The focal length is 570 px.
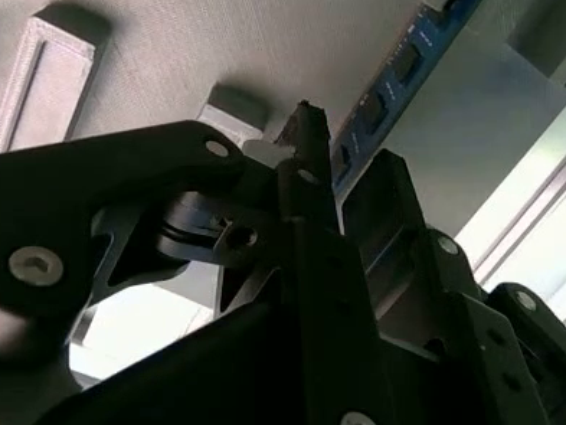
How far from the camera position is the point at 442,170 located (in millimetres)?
172

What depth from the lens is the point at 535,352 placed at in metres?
0.11

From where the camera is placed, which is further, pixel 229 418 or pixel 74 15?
pixel 74 15

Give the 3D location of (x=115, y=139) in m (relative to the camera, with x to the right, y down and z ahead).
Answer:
(-0.030, -0.013, 0.104)

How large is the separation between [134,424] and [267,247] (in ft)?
0.15

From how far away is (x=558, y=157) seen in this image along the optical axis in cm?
17.4

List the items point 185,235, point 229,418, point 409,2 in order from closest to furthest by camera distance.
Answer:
1. point 229,418
2. point 185,235
3. point 409,2

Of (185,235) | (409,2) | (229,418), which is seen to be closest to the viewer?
(229,418)

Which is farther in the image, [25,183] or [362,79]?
[362,79]

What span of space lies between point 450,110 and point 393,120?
35mm

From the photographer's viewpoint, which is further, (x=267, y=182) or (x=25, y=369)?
(x=267, y=182)

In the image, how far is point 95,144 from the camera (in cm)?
10.1

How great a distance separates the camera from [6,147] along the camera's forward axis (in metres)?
0.16

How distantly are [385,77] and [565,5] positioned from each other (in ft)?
0.15

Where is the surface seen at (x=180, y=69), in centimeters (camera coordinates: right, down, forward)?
(-2.8, -3.9, 15.5)

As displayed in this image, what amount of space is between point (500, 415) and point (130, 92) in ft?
0.41

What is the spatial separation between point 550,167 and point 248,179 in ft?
0.35

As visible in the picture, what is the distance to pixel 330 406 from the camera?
0.225ft

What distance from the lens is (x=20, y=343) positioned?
0.07 m

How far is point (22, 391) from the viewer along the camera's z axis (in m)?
0.07

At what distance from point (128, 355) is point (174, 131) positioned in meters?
0.14

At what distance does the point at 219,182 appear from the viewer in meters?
0.11

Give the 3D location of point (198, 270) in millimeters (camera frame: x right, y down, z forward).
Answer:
(-28, 19, 190)
